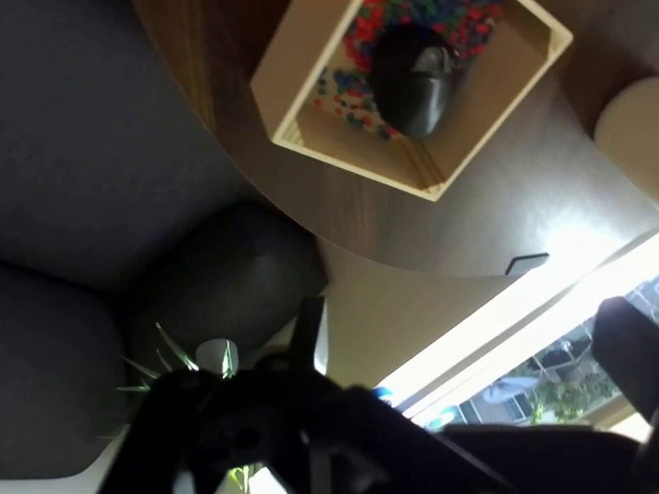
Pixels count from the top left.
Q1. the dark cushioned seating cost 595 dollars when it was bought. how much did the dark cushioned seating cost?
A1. it cost 595 dollars.

Q2. The spot at (202,138) closer than the spot at (305,309)?
A2. no

Q3. Depth of the box seen at (297,62) from the viewer? Reply in plain English.
A3. The box seen at (297,62) is at a depth of 27.0 centimetres.

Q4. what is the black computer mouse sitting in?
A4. a wooden box with colorful bits

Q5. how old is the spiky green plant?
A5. can't tell from the photo

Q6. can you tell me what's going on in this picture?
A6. a tilted view from a gripper shows a wooden box with a black mouse and small colorful pieces in it on a curved table, with dark seating, a spiky plant and a bright window nearby.

